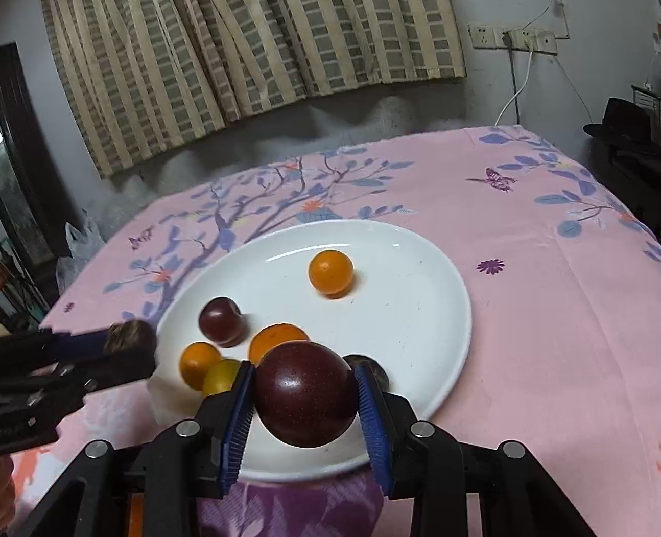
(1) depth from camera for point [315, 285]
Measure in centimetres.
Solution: 27cm
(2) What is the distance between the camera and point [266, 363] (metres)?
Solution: 0.11m
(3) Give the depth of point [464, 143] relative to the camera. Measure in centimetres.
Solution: 50cm
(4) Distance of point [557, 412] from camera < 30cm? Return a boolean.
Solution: True
